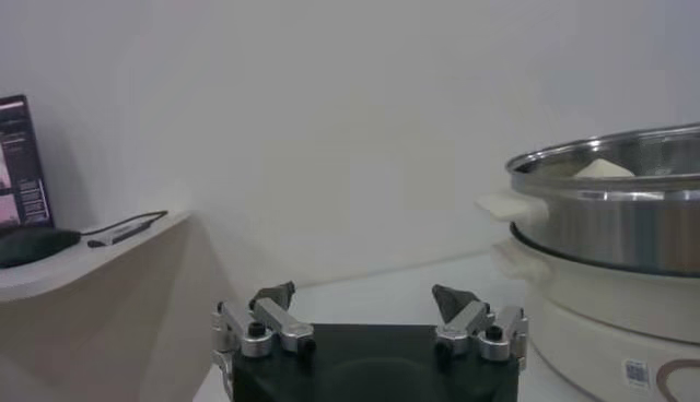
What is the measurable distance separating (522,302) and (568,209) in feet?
0.895

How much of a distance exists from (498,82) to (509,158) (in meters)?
0.143

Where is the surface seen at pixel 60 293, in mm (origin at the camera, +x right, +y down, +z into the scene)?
(-624, 195, 763)

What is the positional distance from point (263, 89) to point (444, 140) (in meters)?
0.353

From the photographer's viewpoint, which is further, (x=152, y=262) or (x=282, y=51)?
(x=152, y=262)

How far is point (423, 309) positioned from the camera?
1.856ft

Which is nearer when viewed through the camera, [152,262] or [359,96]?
[359,96]

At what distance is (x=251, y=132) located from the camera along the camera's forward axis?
684mm

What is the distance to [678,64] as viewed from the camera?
638mm

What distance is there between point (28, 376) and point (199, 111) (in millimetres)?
735

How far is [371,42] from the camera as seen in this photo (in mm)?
648

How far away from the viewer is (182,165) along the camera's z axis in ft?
2.297

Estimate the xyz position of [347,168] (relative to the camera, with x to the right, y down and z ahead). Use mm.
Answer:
(-8, -65, 694)

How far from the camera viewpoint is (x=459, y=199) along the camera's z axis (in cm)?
70.1

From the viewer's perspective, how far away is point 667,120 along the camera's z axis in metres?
0.657

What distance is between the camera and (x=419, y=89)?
2.173ft

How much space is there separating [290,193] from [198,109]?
0.234 metres

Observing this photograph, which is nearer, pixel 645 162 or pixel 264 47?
pixel 645 162

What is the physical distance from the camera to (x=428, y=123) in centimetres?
67.4

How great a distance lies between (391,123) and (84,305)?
0.755 meters

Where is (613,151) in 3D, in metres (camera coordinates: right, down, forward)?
(0.337, -0.066, 0.459)
